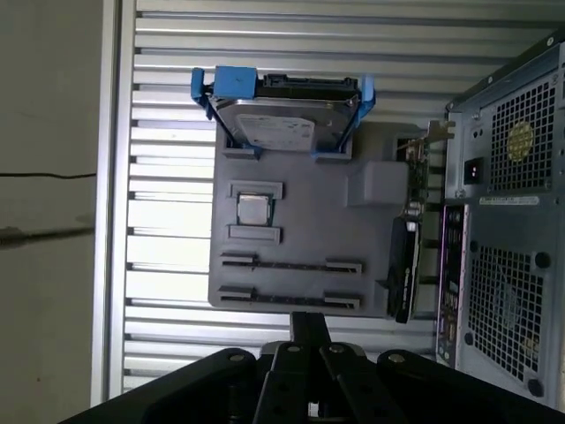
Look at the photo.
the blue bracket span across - 26mm
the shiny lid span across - 35mm
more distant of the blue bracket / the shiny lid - the shiny lid
